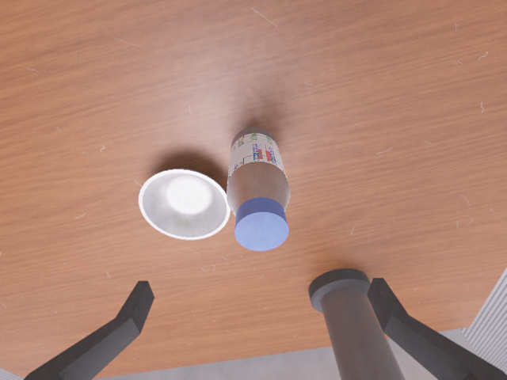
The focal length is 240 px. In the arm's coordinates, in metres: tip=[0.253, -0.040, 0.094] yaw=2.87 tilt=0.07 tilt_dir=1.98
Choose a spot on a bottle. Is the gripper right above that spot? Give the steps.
Bottle: at (257, 190)
Going straight down, the gripper lands at: (256, 234)
Error right in the picture ≈ 0.001 m
Error up in the picture ≈ 0.017 m
Picture right, in the arm's axes = (cos(yaw), sin(yaw)) = (cos(2.87), sin(2.87)) = (-0.963, 0.268)
Picture up, in the arm's axes = (-sin(yaw), cos(yaw)) = (-0.268, -0.963)
Move = error right * picture right + error up * picture up = 0.001 * (-0.963, 0.268) + 0.017 * (-0.268, -0.963) = (-0.006, -0.016) m
Target = tip + move = (0.253, -0.040) + (-0.006, -0.016) = (0.247, -0.056) m
Length of the move = sqrt((-0.006)^2 + (-0.016)^2) = 0.017 m
Lined up (within 0.02 m)? 0.017 < 0.02, so yes
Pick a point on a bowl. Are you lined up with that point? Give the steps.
Bowl: at (184, 203)
Going straight down, the gripper lands at: (256, 234)
Error right in the picture ≈ -0.072 m
Error up in the picture ≈ -0.056 m (measured parallel to the ground, though from here the point appears above the landing spot)
Picture right, in the arm's axes = (cos(yaw), sin(yaw)) = (cos(2.87), sin(2.87)) = (-0.963, 0.268)
Picture up, in the arm's axes = (-sin(yaw), cos(yaw)) = (-0.268, -0.963)
Move = error right * picture right + error up * picture up = -0.072 * (-0.963, 0.268) + (-0.056) * (-0.268, -0.963) = (0.084, 0.035) m
Target = tip + move = (0.253, -0.040) + (0.084, 0.035) = (0.337, -0.005) m
Length of the move = sqrt(0.084^2 + 0.035^2) = 0.091 m
Lined up (within 0.02 m)? 0.091 >= 0.02, so no
